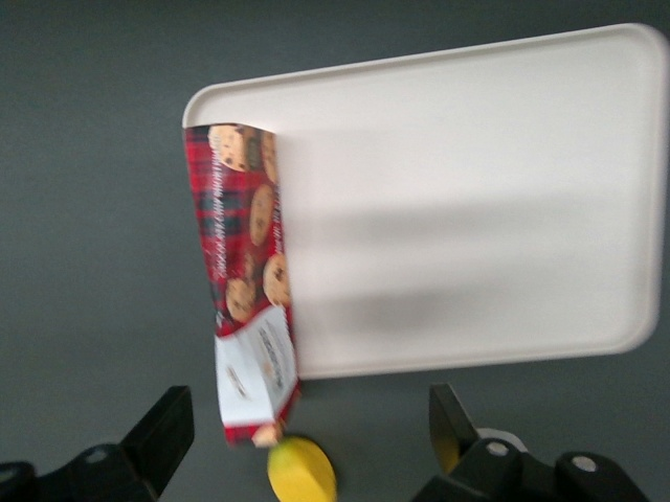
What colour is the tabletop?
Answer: Dark grey
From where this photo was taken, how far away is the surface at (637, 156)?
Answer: ~32.4 cm
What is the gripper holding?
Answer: The gripper isn't holding anything.
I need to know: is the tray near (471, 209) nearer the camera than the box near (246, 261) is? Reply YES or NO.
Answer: NO
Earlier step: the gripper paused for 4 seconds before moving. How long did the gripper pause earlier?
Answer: The gripper paused for 4 seconds.
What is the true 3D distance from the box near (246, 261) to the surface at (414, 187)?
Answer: ~15.2 cm
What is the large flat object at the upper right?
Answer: Tray
